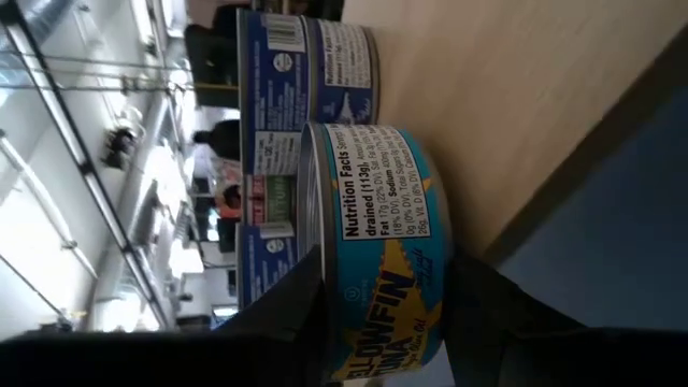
Prompt: Could you estimate how far the teal tin @ (375, 258) is from the camera? Answer in centimetres.
Response: 8.5cm

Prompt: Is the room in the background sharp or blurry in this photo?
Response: The room in the background looks blurry.

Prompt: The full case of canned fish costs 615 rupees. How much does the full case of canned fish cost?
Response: 615 rupees

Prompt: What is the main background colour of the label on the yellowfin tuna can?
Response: The label's main background colour is teal blue.

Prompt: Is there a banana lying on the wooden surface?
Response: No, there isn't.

Prompt: How much farther off is the spot at pixel (163, 70) than the spot at pixel (410, 229)? Answer in centimetres.
Response: 405.7cm

